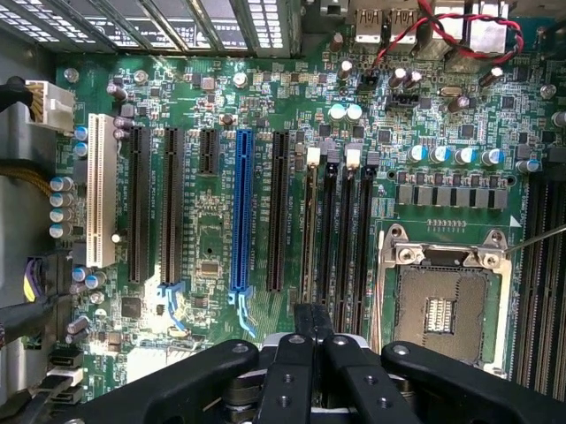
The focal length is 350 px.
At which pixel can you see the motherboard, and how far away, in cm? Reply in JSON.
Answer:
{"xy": [213, 222], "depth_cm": 20.2}

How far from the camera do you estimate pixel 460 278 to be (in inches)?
7.70

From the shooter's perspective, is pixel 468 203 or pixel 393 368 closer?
pixel 393 368

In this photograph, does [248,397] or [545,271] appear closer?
[248,397]

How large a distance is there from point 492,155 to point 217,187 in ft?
0.49

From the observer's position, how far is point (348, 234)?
19.6cm

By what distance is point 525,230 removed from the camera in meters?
0.19

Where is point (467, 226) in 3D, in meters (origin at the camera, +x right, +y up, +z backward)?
(0.104, -0.006, -0.195)

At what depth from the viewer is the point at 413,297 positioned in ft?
0.65

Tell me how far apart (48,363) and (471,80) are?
0.963 ft

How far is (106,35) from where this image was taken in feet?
0.58

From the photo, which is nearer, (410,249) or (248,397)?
(248,397)

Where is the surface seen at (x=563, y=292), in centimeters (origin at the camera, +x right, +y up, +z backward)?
(15.8, -4.3, -19.3)

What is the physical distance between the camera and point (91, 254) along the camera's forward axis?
7.53 inches

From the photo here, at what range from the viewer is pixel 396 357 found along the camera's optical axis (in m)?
0.10

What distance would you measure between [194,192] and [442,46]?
15.2cm

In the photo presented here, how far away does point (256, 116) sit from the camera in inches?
7.73

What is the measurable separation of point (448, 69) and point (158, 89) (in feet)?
0.53
